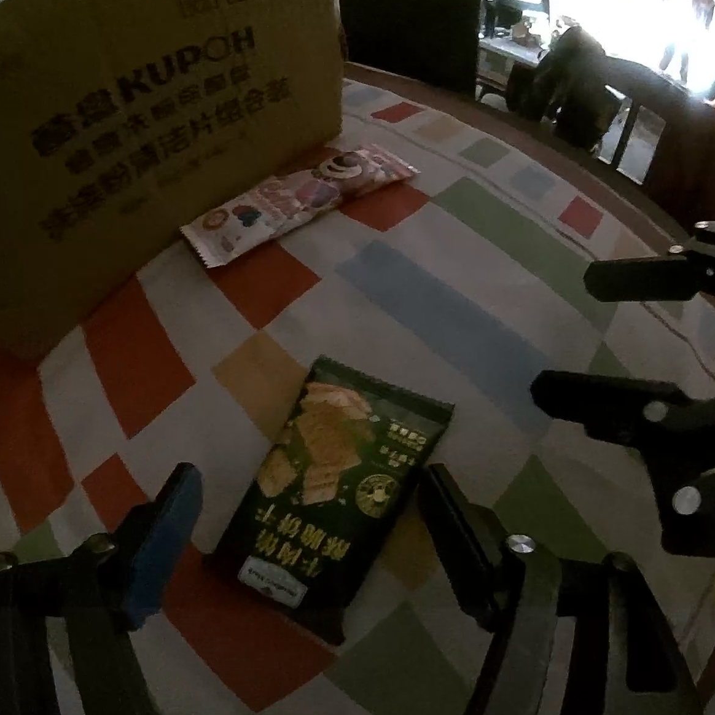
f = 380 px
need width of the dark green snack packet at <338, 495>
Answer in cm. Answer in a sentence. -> Width-wise, the dark green snack packet at <338, 495> comes in at 4.6 cm.
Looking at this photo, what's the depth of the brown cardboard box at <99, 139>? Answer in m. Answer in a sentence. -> The brown cardboard box at <99, 139> sits 0.108 m from the camera.
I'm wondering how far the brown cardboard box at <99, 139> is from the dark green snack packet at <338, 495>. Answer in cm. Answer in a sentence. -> The actual distance between the dark green snack packet at <338, 495> and the brown cardboard box at <99, 139> is close to 15.5 cm.
